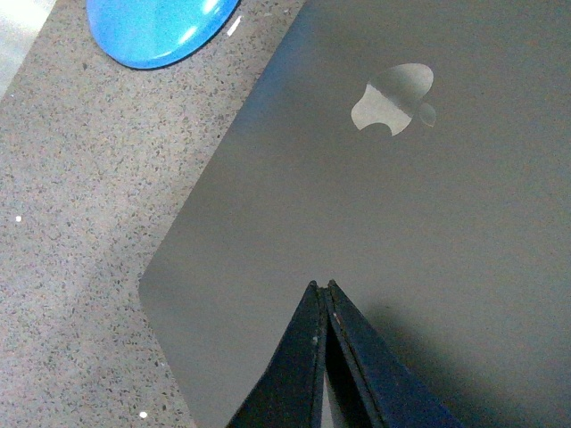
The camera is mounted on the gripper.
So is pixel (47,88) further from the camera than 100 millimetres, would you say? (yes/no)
Yes
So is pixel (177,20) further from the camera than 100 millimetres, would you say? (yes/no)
Yes
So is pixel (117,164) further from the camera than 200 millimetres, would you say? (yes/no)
Yes
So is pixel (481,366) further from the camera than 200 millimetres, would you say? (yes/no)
No
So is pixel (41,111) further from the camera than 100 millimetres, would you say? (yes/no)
Yes
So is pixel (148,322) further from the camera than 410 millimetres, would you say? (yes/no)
No
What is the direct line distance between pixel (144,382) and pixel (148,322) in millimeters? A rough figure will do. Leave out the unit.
35
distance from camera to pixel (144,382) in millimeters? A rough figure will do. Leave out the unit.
213
